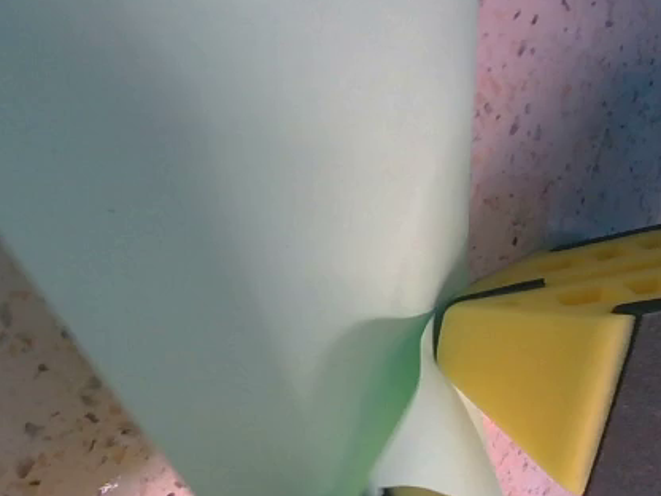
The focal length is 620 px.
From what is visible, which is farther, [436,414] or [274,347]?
[436,414]

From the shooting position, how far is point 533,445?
0.12 m

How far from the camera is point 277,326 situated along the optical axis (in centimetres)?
10.7

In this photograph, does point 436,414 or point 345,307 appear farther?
point 436,414

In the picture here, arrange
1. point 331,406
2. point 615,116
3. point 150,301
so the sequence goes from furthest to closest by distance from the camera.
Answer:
point 615,116 → point 331,406 → point 150,301

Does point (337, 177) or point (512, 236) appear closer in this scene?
point (337, 177)

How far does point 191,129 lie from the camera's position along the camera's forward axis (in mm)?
92

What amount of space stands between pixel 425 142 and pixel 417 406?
2.23 inches

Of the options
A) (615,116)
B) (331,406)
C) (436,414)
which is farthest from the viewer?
(615,116)

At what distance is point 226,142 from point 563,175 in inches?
3.87

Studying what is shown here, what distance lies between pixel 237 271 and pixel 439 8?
62mm

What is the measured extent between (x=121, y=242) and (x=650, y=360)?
0.09 m

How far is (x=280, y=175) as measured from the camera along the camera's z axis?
10.3 cm

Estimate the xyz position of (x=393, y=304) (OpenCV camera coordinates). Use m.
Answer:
(0.013, 0.011, 0.125)

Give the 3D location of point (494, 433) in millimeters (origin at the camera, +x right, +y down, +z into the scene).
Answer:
(45, 50, 166)

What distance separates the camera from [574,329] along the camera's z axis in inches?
4.23

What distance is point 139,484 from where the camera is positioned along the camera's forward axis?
97mm

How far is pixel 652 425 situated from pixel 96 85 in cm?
10.4

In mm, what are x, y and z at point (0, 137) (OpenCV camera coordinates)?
(-40, -13, 75)

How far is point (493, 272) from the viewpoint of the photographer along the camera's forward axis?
14.8 centimetres

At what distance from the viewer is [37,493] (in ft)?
0.28

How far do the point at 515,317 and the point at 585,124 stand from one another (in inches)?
2.72

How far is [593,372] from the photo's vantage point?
0.347 ft
